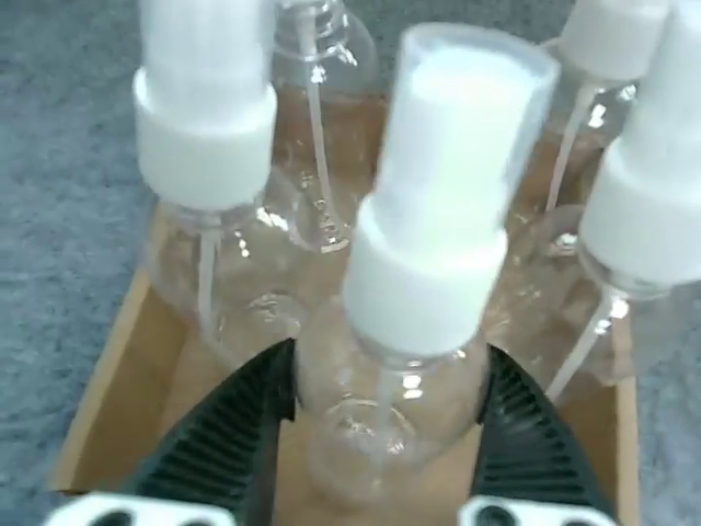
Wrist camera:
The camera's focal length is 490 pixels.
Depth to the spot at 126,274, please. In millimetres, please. Approx. 191 millimetres
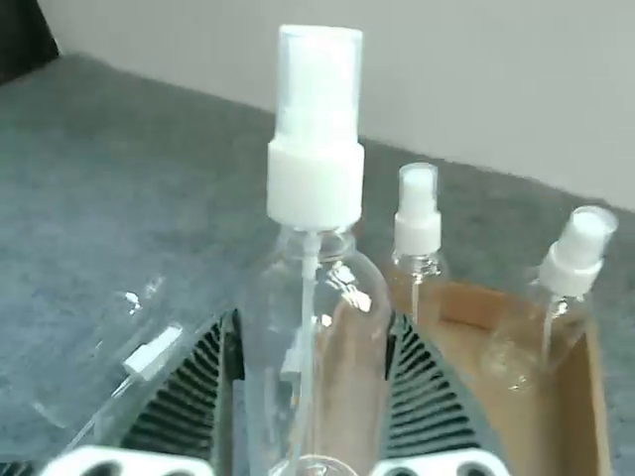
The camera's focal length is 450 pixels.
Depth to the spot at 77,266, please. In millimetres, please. Approx. 365 millimetres
